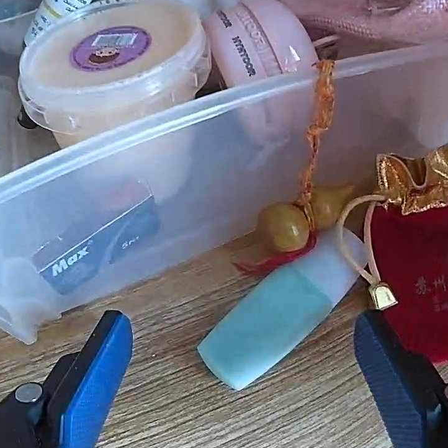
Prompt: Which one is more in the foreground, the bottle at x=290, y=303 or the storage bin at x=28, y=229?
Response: The storage bin

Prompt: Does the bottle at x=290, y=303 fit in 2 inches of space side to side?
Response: Yes

